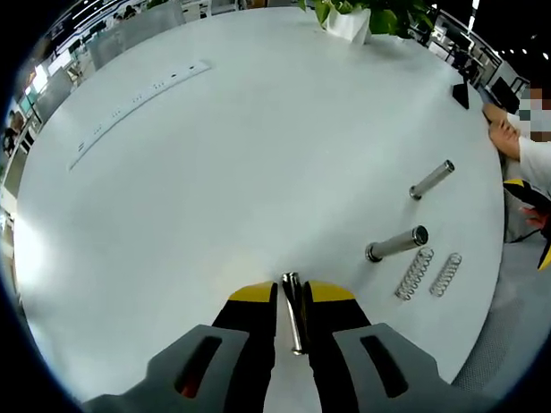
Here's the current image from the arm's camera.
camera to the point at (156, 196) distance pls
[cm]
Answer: 14.9 centimetres
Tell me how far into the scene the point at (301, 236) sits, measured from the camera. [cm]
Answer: 14.2 centimetres
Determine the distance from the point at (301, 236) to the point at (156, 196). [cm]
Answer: 13.3 centimetres
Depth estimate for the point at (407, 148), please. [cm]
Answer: 18.6 centimetres
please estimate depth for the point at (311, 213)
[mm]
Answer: 149 millimetres
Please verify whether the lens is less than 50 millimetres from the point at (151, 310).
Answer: no
